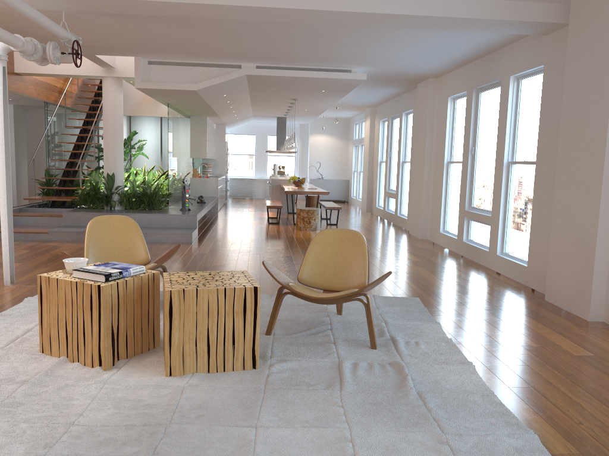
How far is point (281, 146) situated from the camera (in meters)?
15.2

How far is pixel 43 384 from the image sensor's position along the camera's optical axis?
289cm

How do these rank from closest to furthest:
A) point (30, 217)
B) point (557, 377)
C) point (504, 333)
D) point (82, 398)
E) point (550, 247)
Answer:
1. point (82, 398)
2. point (557, 377)
3. point (504, 333)
4. point (550, 247)
5. point (30, 217)

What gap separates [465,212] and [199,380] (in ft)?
17.7

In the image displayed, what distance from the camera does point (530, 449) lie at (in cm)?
237

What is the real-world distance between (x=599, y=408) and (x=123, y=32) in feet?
19.6

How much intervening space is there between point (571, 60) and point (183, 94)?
5.57 meters

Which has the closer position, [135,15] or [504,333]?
[504,333]

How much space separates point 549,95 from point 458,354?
10.4 feet

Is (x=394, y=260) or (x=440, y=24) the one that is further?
(x=394, y=260)

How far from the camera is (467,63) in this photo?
24.4 feet

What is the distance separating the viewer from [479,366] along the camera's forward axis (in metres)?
3.36

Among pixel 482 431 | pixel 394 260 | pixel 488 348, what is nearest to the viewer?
pixel 482 431

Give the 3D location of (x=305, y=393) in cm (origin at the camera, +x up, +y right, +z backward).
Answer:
(-90, 1, -287)

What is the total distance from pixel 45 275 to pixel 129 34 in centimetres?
400

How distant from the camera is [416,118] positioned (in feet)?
31.0

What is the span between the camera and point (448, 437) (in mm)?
2431

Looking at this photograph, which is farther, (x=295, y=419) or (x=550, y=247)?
(x=550, y=247)

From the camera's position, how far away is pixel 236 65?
7.93m

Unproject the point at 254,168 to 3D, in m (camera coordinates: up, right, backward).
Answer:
(2.01, -1.71, -17.90)

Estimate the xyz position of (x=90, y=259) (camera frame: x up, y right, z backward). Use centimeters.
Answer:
(-27, -180, -443)

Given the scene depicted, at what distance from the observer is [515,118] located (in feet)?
20.5

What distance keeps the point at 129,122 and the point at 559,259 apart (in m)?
10.9
